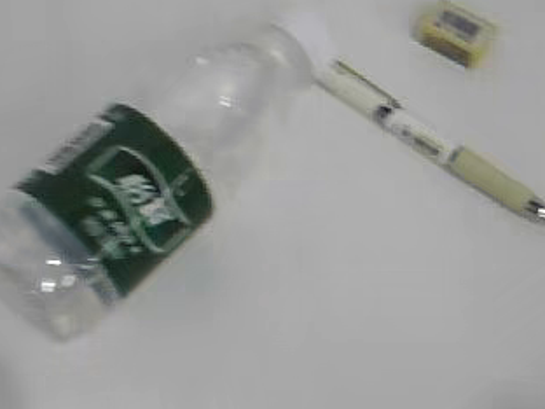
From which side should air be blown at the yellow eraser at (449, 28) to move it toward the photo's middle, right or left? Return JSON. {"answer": "right"}
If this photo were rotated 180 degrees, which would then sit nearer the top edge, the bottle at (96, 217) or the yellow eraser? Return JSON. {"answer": "the bottle"}
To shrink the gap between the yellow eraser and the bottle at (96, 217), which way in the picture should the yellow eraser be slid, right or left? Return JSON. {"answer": "left"}
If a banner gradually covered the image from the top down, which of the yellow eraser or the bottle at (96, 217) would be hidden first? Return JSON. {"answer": "the yellow eraser"}
